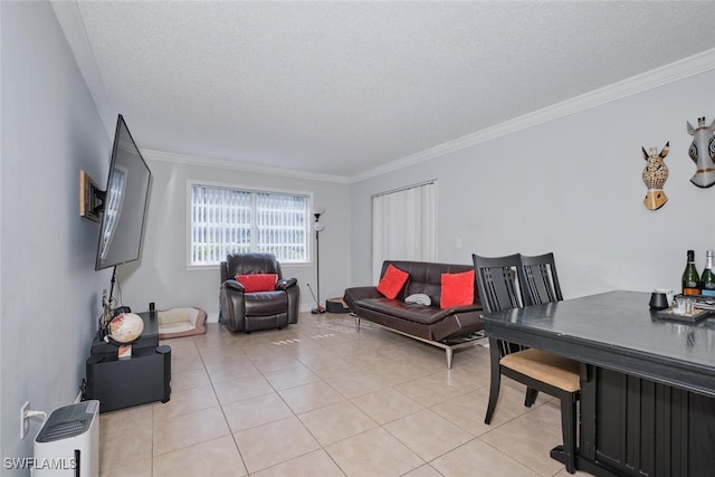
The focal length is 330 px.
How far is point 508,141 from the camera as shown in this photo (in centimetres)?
353

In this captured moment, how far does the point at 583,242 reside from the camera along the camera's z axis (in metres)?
2.90

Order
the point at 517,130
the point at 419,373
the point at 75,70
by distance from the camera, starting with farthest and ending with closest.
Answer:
the point at 517,130 > the point at 419,373 > the point at 75,70

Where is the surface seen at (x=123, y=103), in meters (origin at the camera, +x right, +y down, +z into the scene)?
(-2.14, -1.24, 2.98)

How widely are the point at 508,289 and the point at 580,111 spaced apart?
76.9 inches

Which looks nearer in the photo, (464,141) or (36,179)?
(36,179)

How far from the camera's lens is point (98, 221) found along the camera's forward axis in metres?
2.69

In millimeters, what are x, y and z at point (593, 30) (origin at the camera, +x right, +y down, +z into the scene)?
(1460, -1284, 2014)

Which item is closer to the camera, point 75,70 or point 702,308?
point 702,308

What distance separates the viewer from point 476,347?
362cm

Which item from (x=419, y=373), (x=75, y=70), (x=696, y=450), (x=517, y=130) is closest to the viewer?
(x=696, y=450)

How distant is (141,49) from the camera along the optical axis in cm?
218

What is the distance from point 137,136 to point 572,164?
471cm

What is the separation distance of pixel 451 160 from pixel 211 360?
358 cm

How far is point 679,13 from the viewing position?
1868mm

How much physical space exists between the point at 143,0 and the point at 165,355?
222 cm

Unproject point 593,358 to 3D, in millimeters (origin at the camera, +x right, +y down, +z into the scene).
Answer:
(920, 466, 1270)

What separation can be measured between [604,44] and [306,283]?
4.86 meters

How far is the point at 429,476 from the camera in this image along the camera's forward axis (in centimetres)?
160

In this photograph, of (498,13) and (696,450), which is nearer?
(696,450)

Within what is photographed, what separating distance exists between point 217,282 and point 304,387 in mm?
2964

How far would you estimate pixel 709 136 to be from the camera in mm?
2217

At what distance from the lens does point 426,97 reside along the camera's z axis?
2.91 meters
